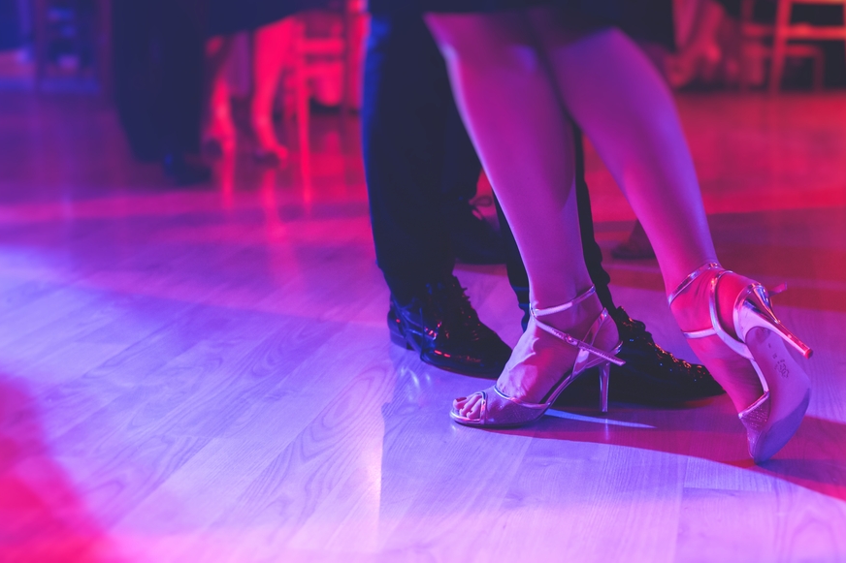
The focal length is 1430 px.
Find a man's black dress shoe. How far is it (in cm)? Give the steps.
Position in the image: (642, 373)
Edges: (522, 325), (720, 385)
Size in pixels = √((720 − 522)² + (385 − 325)²) = 207 px
Actual size ≈ 27.8 cm
Depth = focal length × actual size ÷ size in pixels = 1430 × 27.8 ÷ 207 = 192.0 cm
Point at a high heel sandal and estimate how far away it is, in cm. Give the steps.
Position in the image: (754, 350)
Edges: (715, 263), (789, 439)
Size in pixels = √((789 − 715)² + (439 − 263)²) = 191 px
Actual size ≈ 22.4 cm
Depth = focal length × actual size ÷ size in pixels = 1430 × 22.4 ÷ 191 = 167.7 cm
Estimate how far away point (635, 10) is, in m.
1.717
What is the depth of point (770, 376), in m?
1.678
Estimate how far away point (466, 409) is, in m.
1.863
